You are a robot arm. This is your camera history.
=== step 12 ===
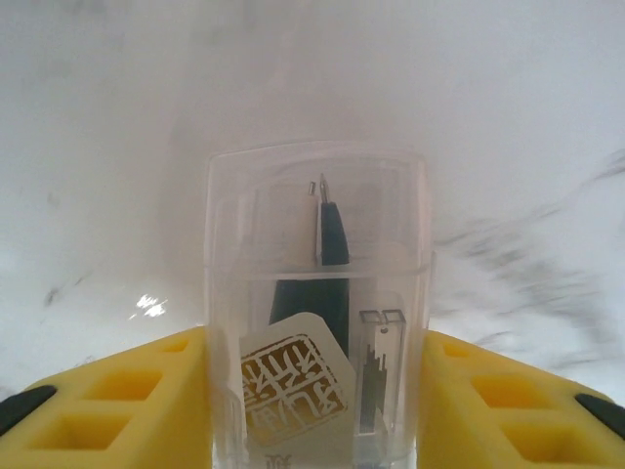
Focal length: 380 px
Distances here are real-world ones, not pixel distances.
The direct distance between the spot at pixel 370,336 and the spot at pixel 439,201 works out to 4.7 centimetres.
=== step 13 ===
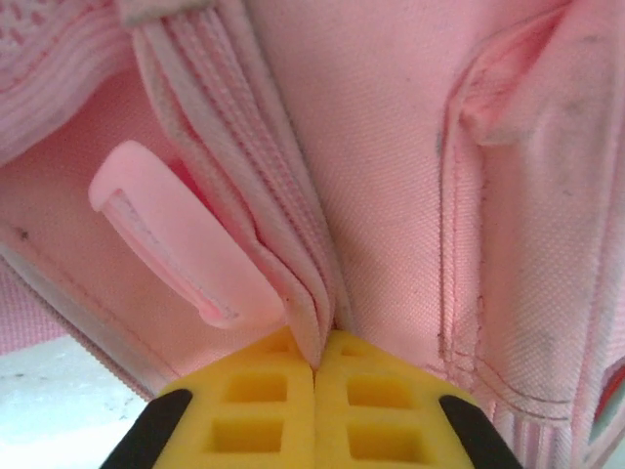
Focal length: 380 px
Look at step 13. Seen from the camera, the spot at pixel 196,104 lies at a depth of 6.8 centimetres.
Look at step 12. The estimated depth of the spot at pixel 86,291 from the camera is 10.9 centimetres.
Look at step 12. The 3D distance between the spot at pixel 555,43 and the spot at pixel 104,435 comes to 13.7 centimetres.
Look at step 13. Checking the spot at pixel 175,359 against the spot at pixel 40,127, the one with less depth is the spot at pixel 40,127.
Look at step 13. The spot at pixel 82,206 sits 8.5 centimetres from the camera.
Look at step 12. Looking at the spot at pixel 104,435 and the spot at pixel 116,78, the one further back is the spot at pixel 116,78.
